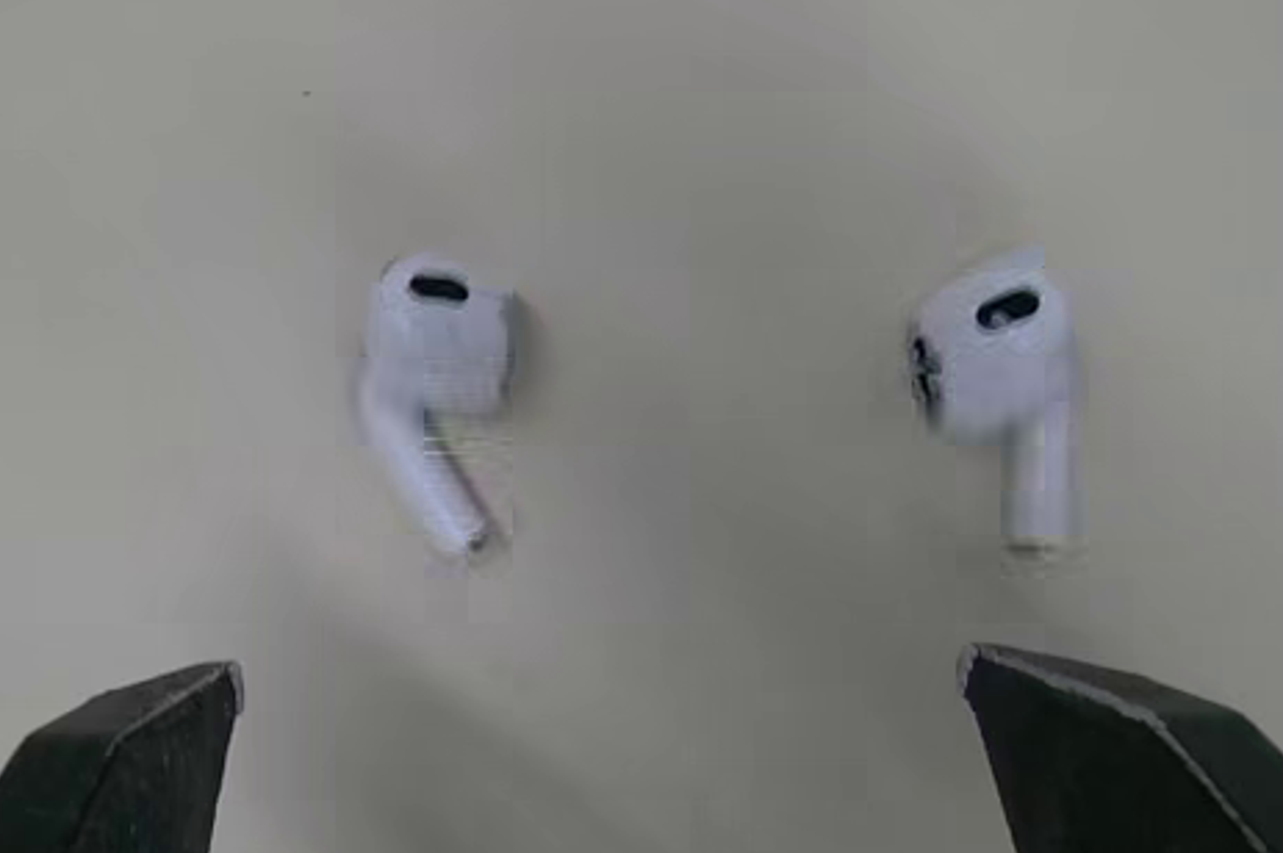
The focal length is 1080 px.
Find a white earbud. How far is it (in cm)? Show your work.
Pixel: (996, 364)
Opposite edges: (983, 266), (1012, 549)
Apparent span = √((1012 - 983)² + (549 - 266)²) = 284 px
Physical span ≈ 3.5 cm
Depth = focal length · physical span / apparent span = 1080 · 3.5 / 284 = 13.3 cm
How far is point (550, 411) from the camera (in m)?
0.139
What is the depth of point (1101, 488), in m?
0.135
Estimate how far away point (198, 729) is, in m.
0.091
